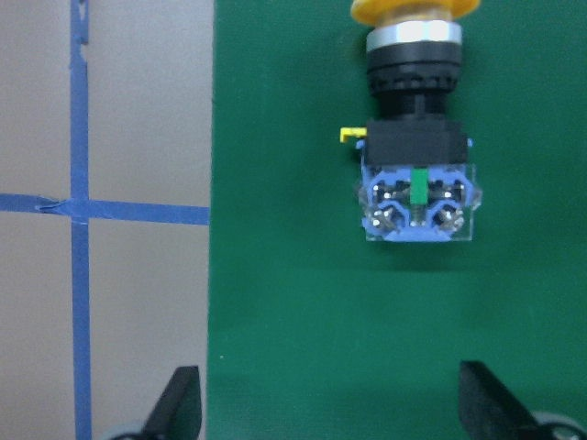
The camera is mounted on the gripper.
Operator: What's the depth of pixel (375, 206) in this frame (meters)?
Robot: Approx. 0.144m
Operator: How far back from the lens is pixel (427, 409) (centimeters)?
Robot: Approx. 16.2cm
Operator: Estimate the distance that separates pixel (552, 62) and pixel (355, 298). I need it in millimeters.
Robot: Approx. 107mm
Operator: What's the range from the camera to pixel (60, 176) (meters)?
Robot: Approx. 0.235m
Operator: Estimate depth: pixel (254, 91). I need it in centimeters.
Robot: Approx. 15.3cm
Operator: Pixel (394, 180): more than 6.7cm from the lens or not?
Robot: Yep
